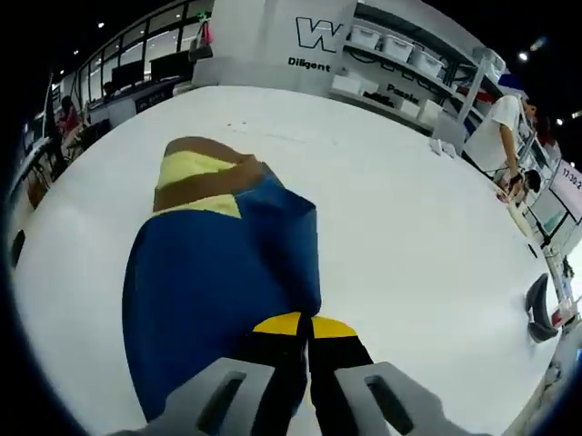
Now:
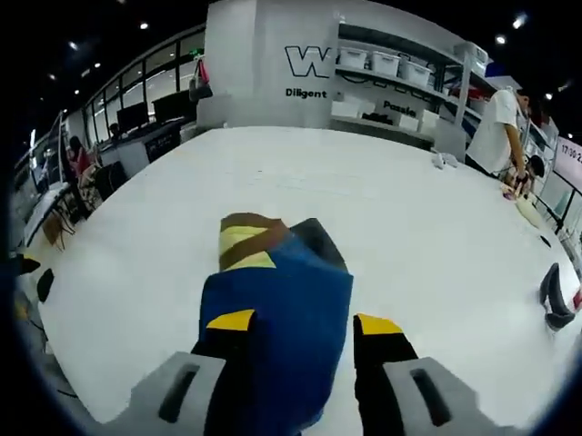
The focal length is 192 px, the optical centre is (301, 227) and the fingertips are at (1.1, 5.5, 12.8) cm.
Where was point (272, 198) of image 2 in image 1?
[252, 148]
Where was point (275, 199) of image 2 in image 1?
[256, 150]
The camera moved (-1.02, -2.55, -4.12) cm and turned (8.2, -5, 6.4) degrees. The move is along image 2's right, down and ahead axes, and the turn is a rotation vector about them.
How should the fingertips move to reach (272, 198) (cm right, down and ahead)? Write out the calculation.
Same point in image 1: (252, 148)
Lens distortion: too large to triangulate
Depth ≈ 36.3 cm
Right of the camera = (x − centre x) × depth / focal length = (272 − 301) × 36.3 / 192 = -5.5 cm
Down from the camera = (y − centre y) × depth / focal length = (198 − 227) × 36.3 / 192 = -5.5 cm
From the fingertips = (right, down, depth) − fingertips = (-5.5, -5.5, 36.3) − (1.1, 5.5, 12.8) = (-6.6, -11.0, 23.5) cm
Between the fingers? no
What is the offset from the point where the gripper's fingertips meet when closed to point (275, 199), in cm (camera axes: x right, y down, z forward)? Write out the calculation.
Same point in image 1: (256, 150)
Lens distortion: too large to triangulate
Depth ≈ 36.2 cm
Right of the camera = (x − centre x) × depth / focal length = (275 − 301) × 36.2 / 192 = -4.9 cm
Down from the camera = (y − centre y) × depth / focal length = (199 − 227) × 36.2 / 192 = -5.3 cm
From the fingertips = (right, down, depth) − fingertips = (-4.9, -5.3, 36.2) − (1.1, 5.5, 12.8) = (-6.0, -10.8, 23.4) cm
Between the fingers? no
